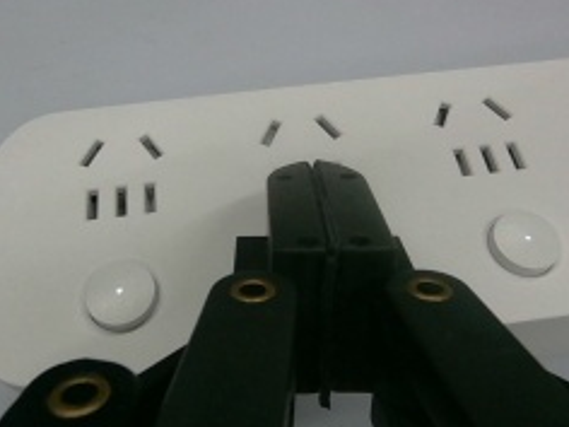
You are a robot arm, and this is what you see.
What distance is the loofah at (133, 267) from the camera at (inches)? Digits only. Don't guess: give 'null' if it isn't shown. null
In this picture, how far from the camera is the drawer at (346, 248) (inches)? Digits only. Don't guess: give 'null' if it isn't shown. null
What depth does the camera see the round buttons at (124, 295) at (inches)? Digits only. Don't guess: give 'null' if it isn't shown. 4.0
